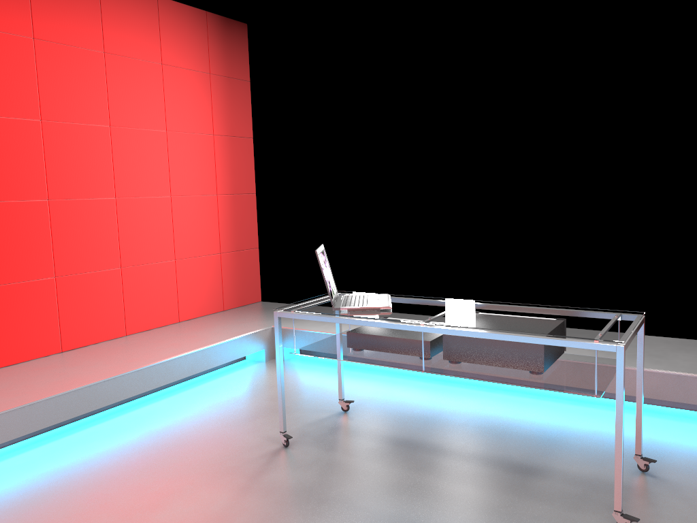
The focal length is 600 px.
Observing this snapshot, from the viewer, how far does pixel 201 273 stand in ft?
16.4

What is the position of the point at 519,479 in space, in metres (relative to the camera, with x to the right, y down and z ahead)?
(0.72, 0.92, 2.56)

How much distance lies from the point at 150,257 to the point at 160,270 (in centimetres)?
14

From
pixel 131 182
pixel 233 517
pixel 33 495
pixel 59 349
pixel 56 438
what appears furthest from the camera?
pixel 131 182

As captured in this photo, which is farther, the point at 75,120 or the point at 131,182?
the point at 131,182

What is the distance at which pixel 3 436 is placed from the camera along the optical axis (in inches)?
114

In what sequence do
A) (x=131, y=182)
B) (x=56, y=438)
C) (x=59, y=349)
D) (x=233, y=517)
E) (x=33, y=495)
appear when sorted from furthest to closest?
(x=131, y=182)
(x=59, y=349)
(x=56, y=438)
(x=33, y=495)
(x=233, y=517)

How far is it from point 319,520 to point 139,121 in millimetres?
3266

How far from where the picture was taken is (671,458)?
2696mm

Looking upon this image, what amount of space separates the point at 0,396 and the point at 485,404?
260 centimetres

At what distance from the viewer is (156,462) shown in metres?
2.84

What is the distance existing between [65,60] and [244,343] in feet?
7.29

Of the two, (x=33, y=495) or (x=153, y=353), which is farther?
(x=153, y=353)

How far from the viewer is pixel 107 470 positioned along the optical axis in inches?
109

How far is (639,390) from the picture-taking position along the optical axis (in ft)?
8.36

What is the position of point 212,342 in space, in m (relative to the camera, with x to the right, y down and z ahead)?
(-0.92, 0.55, 4.10)

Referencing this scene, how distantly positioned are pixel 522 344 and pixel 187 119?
3436mm

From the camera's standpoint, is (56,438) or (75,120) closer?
(56,438)

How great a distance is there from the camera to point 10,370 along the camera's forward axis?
3.60 m

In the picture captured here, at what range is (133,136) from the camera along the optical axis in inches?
173

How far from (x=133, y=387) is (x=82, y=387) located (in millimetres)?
329

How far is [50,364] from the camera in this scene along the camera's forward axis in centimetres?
369

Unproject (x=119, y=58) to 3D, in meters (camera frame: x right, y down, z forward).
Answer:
(-1.62, -1.44, 4.27)
